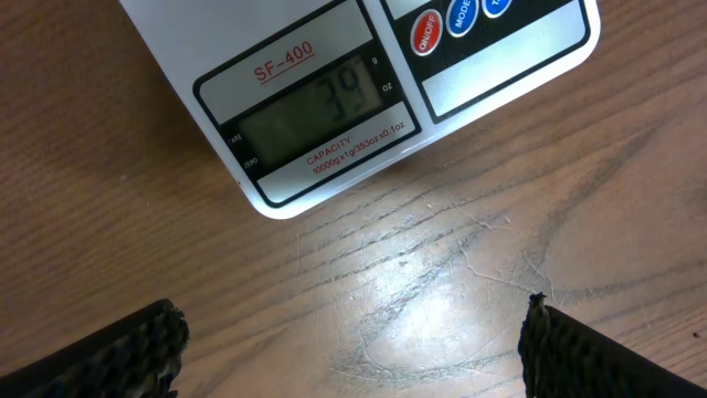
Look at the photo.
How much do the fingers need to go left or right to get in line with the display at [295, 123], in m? left 0.022 m
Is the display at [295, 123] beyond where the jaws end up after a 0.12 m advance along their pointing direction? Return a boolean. false
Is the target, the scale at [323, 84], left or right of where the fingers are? left
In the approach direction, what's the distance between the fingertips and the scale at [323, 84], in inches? 2.6 in
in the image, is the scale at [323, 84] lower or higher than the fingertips higher
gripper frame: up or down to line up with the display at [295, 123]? up
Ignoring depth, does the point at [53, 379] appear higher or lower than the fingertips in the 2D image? lower
